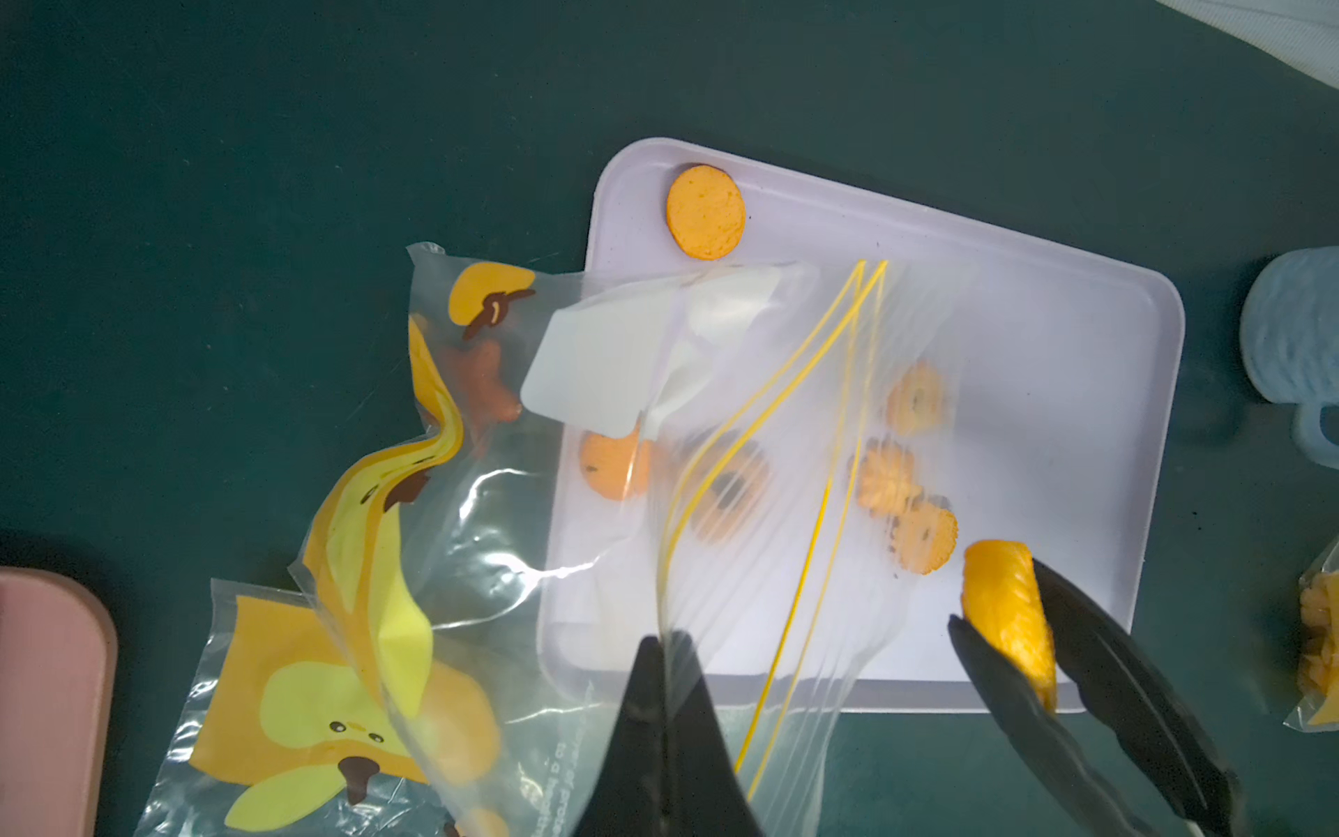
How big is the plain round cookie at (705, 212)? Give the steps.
Physical size ≈ 4.0 cm
Endpoints: (670, 230), (740, 195)
Size in pixels = √((740 - 670)² + (230 - 195)²) = 78 px
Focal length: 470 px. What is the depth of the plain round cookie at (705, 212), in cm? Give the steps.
Distance from the camera = focal length × physical size / size in pixels = 470 × 4.0 / 78 = 24.1 cm
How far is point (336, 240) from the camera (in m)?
0.211
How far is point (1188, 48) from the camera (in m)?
0.301
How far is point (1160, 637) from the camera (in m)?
0.327
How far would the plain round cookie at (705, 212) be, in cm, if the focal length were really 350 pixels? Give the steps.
Distance from the camera = focal length × physical size / size in pixels = 350 × 4.0 / 78 = 17.9 cm
